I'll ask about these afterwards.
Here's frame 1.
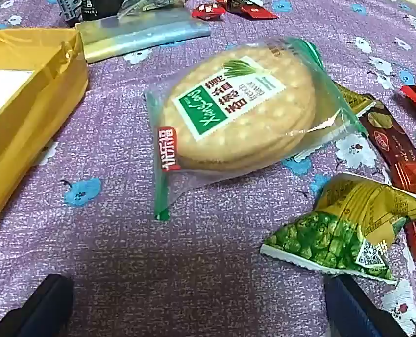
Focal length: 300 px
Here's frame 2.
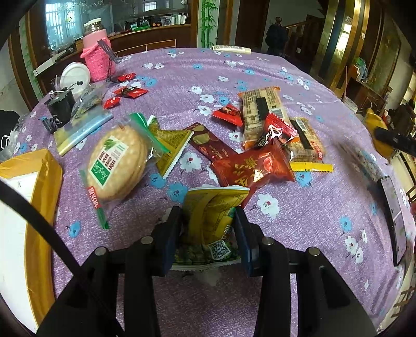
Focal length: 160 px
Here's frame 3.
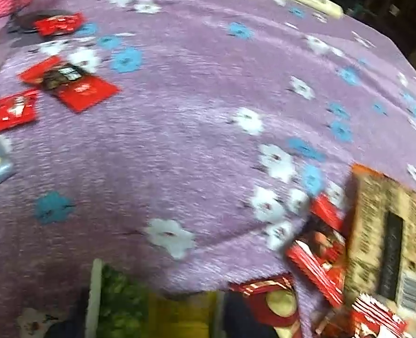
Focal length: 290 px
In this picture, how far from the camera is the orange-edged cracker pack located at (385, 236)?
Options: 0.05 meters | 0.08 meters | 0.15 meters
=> 0.15 meters
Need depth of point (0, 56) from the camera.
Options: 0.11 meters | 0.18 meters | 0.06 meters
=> 0.18 meters
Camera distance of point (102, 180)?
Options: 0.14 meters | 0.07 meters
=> 0.14 meters
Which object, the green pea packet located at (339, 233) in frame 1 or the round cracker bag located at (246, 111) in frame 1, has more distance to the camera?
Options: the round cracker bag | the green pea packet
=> the round cracker bag
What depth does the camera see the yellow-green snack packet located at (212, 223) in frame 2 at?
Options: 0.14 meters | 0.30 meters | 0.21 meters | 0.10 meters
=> 0.10 meters
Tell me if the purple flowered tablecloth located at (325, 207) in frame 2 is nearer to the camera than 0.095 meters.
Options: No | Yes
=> No
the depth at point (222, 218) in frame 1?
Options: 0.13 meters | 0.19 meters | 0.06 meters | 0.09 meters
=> 0.13 meters
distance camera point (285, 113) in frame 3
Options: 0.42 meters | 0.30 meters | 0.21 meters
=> 0.21 meters
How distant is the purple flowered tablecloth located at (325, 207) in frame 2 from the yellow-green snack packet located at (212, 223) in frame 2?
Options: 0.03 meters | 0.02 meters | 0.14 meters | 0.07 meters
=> 0.14 meters
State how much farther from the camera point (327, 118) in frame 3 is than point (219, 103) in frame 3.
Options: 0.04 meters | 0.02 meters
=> 0.04 meters
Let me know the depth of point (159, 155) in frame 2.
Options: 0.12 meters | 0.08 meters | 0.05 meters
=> 0.12 meters
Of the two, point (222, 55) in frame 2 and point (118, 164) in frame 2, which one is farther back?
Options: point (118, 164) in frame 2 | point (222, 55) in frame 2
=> point (222, 55) in frame 2
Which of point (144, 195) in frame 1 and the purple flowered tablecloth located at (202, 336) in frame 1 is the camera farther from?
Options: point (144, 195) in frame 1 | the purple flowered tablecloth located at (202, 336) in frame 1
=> point (144, 195) in frame 1
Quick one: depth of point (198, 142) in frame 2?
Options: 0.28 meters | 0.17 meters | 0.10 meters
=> 0.17 meters
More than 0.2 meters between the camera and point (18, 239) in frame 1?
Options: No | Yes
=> No
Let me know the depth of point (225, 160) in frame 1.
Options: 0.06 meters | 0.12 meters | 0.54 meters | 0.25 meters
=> 0.12 meters
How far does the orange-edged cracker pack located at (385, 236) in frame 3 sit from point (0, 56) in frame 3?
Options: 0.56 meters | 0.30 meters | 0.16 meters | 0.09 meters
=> 0.30 meters
